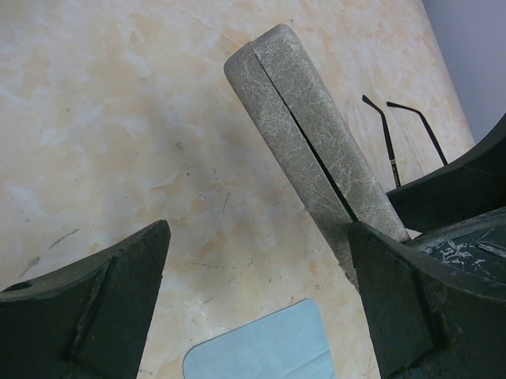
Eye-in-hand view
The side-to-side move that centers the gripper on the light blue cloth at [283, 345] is 2.2cm right.
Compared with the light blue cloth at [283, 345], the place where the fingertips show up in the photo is higher.
